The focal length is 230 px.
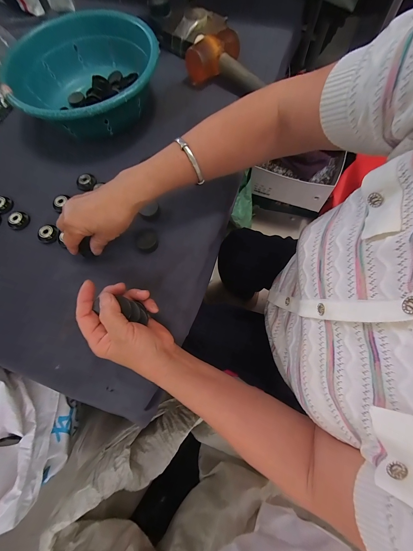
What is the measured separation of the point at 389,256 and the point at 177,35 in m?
0.642

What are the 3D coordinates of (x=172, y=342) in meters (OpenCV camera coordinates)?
(-0.043, 0.084, 0.286)

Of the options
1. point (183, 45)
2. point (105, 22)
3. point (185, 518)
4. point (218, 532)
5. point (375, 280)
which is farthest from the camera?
point (183, 45)

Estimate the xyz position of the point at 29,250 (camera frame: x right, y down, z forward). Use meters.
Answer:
(-0.279, -0.037, 0.368)

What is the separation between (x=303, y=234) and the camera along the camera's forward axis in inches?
11.56

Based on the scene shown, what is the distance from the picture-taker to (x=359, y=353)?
0.197 meters

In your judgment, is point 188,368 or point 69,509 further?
point 69,509

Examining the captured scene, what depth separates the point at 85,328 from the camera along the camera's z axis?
0.256 m

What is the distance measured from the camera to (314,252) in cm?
26.1

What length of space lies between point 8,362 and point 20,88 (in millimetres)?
473

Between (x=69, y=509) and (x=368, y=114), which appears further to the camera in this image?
(x=69, y=509)

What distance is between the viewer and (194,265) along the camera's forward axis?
355mm

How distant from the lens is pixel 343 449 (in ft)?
0.750

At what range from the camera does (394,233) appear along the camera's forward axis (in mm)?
177

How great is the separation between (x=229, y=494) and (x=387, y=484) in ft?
1.001

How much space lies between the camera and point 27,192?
416 millimetres

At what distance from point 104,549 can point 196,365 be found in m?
0.378

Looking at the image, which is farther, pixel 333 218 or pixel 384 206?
pixel 333 218

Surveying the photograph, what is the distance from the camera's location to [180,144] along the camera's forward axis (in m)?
0.280

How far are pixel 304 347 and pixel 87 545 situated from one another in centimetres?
48.0

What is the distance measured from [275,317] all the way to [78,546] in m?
0.485

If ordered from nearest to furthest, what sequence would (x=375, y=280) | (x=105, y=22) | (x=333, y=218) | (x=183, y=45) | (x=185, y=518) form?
(x=375, y=280) < (x=333, y=218) < (x=185, y=518) < (x=105, y=22) < (x=183, y=45)

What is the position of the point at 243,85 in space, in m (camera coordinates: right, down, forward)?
(0.071, -0.362, 0.464)
